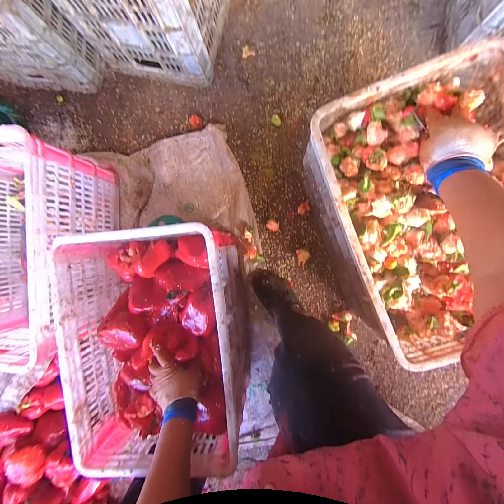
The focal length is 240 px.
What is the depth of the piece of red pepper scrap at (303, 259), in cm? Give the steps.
Edges: (303, 248), (303, 267)
Physical size ~ 5.5 cm
Size in the image = 267 - 248 = 19 px
Depth = focal length * physical size / size in the image = 240 * 5.5 / 19 = 69.5 cm
